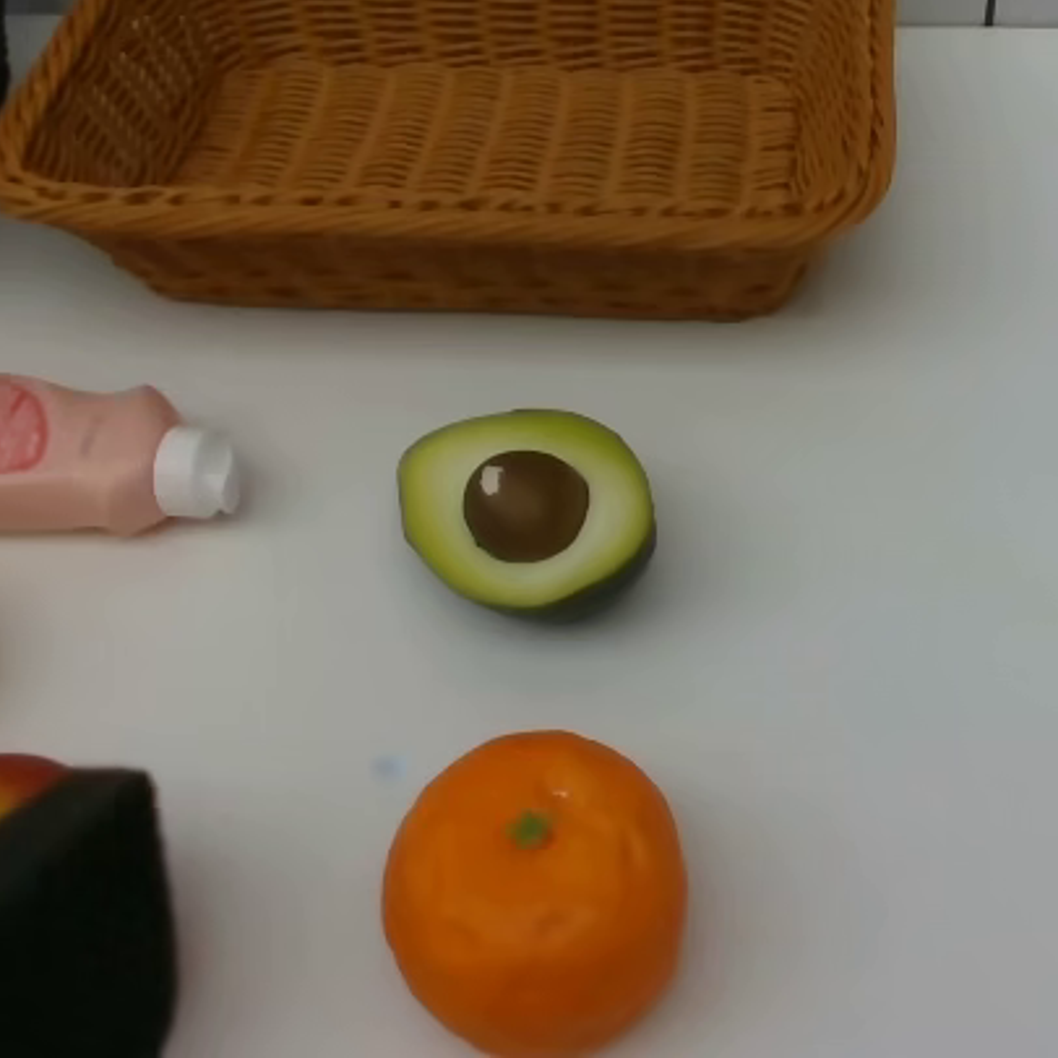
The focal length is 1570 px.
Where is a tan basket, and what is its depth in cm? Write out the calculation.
Pixel: (428, 272)
Opposite edges: (12, 101), (896, 117)
Size in the image = √((896 − 12)² + (117 − 101)²) = 884 px
True size ≈ 29.4 cm
Depth = focal length × true size ÷ size in the image = 1570 × 29.4 ÷ 884 = 52.2 cm
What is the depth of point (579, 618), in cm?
46.5
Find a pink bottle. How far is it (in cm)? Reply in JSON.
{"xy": [37, 452], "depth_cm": 47.5}
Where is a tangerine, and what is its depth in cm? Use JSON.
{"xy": [532, 889], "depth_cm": 35.0}
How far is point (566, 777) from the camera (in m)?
0.371
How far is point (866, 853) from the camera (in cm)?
41.0
